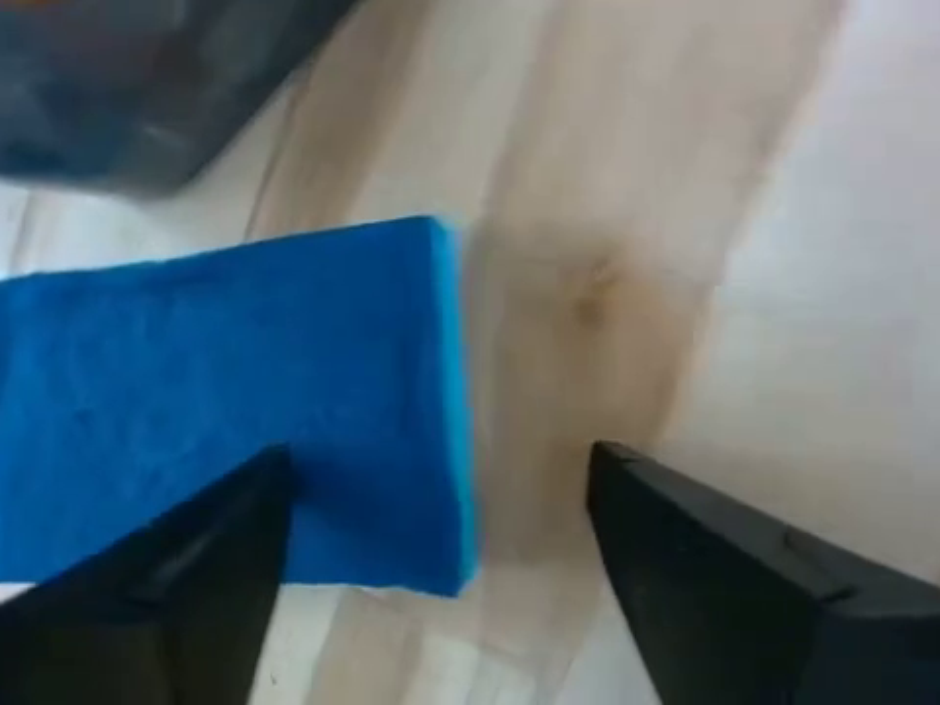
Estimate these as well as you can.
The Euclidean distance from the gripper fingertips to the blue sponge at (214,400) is 1.7 in.
